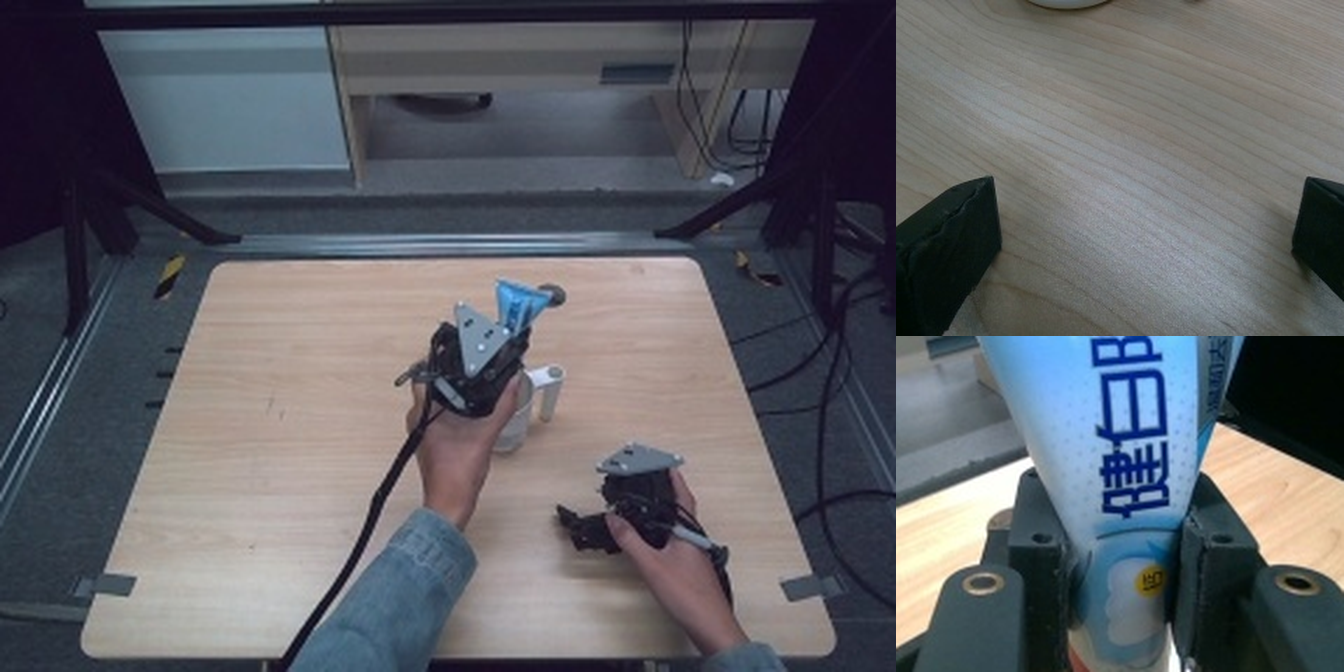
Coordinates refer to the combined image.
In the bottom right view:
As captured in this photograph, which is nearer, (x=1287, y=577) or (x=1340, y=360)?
(x=1287, y=577)

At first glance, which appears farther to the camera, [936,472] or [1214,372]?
[936,472]

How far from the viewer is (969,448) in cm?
170.0

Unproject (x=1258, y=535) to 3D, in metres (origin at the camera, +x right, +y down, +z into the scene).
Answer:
(0.102, 0.023, 0.396)

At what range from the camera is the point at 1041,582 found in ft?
0.258

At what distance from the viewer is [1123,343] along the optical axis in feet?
0.241

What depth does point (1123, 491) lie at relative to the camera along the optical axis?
82 mm

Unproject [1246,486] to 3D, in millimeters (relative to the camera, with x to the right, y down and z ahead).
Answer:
(107, -16, 449)

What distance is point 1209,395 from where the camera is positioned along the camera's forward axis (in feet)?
0.265

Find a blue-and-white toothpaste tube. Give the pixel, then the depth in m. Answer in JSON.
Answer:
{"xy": [1125, 395], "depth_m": 0.076}

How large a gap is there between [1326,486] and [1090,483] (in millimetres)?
408

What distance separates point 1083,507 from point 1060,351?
25mm

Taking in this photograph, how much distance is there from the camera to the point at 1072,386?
7.4 cm

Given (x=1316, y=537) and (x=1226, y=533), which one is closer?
(x=1226, y=533)

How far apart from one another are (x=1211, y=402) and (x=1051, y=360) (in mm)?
26

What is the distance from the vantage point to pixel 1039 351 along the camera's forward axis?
2.85 inches

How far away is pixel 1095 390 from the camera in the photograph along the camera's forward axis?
7.5cm
